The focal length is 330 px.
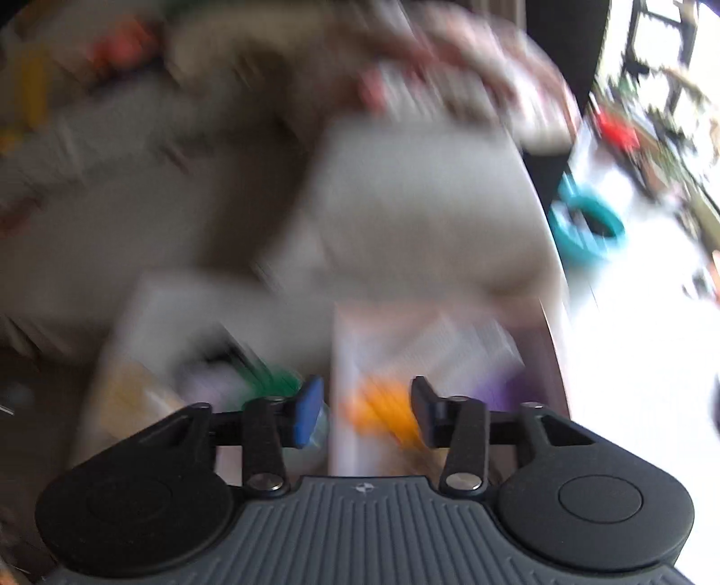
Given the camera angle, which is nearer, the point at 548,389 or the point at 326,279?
the point at 548,389

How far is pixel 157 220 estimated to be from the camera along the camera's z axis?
24.42 inches

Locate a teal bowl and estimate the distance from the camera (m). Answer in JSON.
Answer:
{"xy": [589, 224], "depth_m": 1.157}

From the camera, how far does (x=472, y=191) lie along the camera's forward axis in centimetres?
30.1

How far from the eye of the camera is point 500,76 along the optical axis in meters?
0.326

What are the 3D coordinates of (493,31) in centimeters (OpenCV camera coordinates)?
(22.5, -47.5, 40.9)

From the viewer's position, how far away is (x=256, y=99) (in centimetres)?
72.6

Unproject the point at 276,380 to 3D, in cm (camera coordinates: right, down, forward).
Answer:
(-6.9, 6.0, 25.4)

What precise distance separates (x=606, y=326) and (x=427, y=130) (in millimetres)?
1013

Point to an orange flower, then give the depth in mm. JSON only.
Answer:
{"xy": [382, 407], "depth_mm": 284}

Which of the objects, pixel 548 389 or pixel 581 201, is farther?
pixel 581 201

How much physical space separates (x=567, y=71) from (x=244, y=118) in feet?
2.777

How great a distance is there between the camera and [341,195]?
311mm

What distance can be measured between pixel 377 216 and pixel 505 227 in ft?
0.410

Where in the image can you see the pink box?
(341, 342)

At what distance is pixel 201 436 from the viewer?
0.069 metres

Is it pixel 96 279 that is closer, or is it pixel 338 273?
pixel 338 273

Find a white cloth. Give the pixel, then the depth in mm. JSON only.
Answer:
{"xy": [455, 346], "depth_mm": 304}

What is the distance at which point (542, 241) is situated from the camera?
30.0 centimetres

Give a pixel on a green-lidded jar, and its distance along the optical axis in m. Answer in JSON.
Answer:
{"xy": [270, 380], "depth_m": 0.254}

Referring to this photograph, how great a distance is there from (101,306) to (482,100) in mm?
738

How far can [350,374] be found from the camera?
274 mm
